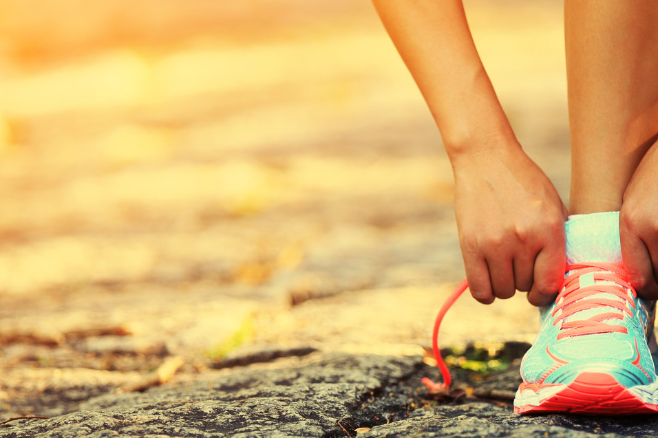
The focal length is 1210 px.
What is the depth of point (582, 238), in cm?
83.6
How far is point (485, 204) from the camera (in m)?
0.825
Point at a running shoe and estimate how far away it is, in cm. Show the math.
Pixel: (594, 348)
Edges: (579, 411), (614, 262)
Apparent size = sqrt((614 - 579)^2 + (411 - 262)^2) = 153 px
Physical size: about 10.0 cm
Depth = focal length * physical size / apparent size = 1210 * 10.0 / 153 = 79.1 cm
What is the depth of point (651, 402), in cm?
76.9
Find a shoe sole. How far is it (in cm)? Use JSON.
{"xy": [592, 397], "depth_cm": 76.3}
